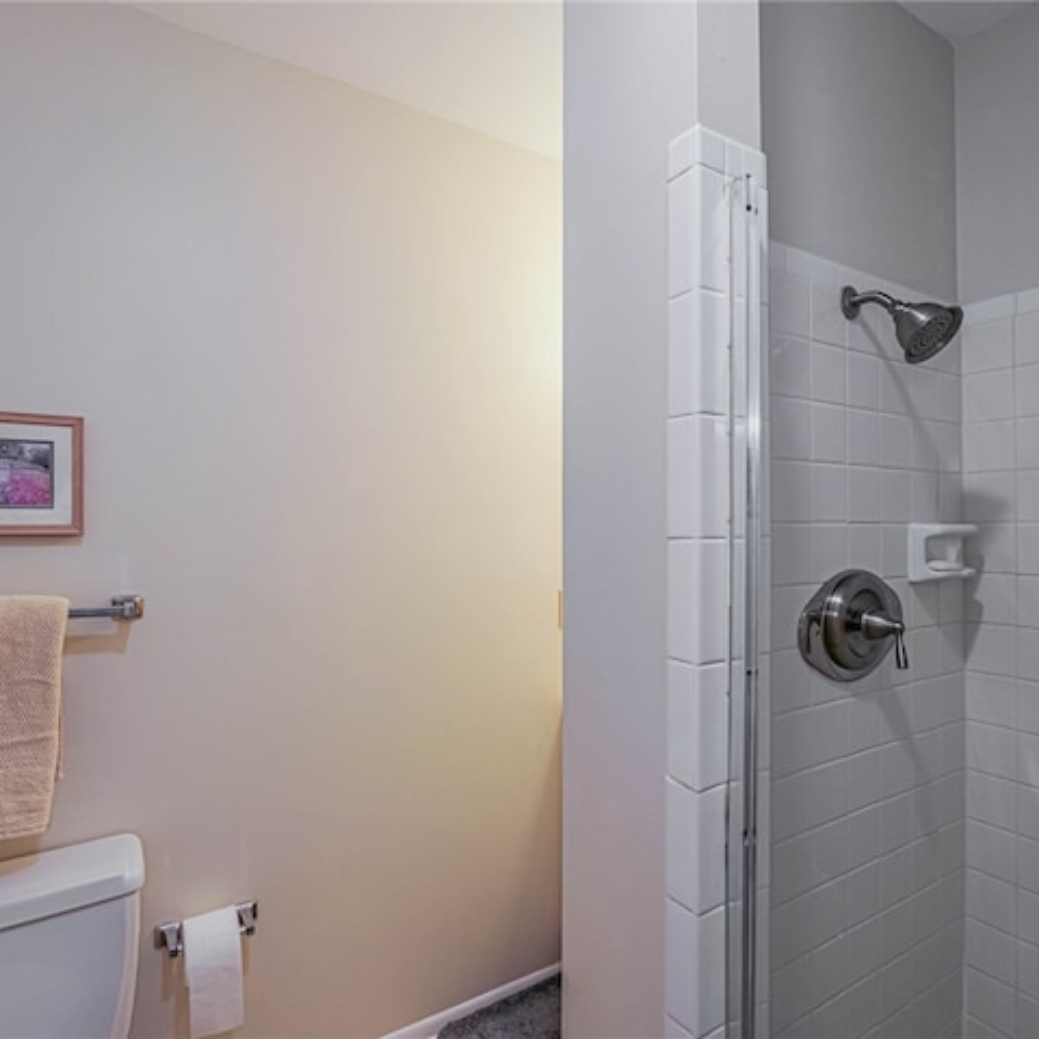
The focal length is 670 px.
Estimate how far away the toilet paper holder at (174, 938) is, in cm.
124.5
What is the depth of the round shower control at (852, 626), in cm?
100.1
